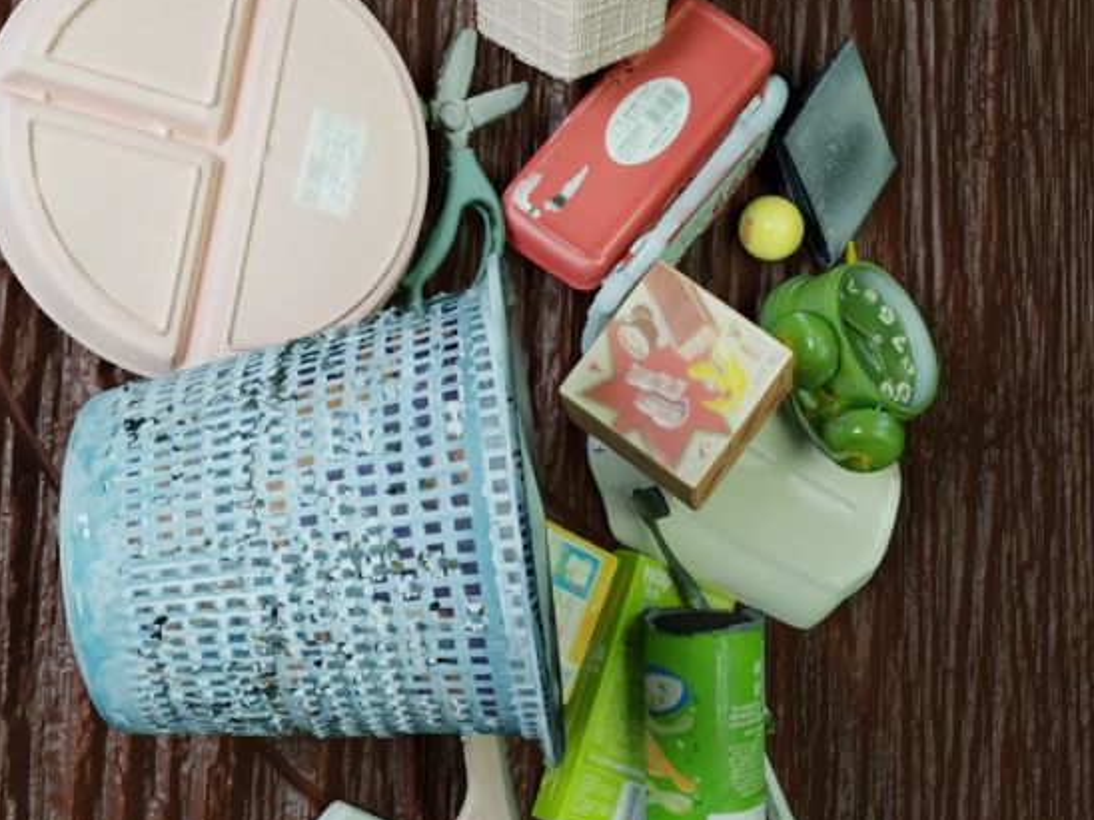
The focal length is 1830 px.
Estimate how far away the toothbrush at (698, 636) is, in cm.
107.1
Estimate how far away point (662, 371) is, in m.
0.980
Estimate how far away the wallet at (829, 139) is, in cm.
117.7
